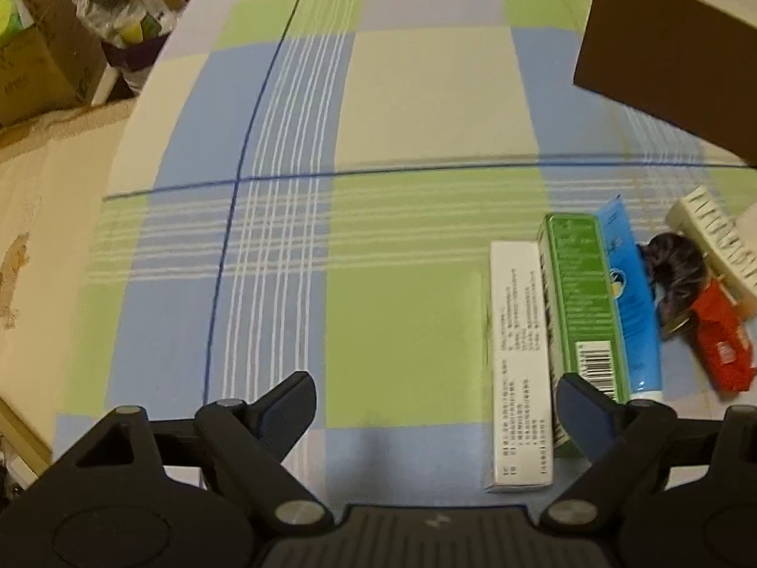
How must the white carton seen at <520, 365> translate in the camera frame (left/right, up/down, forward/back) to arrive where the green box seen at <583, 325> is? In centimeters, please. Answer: 2.7cm right, 1.9cm up and 0.8cm back
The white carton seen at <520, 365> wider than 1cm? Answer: yes
